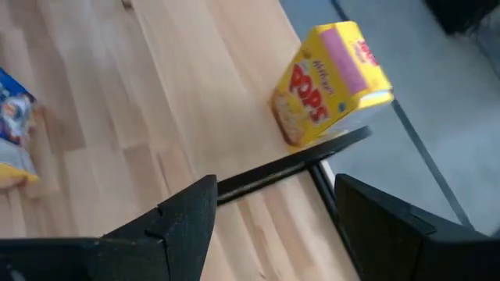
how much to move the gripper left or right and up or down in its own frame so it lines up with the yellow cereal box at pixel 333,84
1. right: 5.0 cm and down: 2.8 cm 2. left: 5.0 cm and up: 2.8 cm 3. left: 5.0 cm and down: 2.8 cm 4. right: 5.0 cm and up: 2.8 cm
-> 4. right: 5.0 cm and up: 2.8 cm
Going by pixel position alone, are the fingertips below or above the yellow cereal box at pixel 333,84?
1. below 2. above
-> 1. below
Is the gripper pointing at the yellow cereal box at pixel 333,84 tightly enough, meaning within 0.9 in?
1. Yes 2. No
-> 2. No
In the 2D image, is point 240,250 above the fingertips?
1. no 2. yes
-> 1. no
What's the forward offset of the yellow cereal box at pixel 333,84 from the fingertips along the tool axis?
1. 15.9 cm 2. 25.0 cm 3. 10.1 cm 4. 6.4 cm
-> 3. 10.1 cm
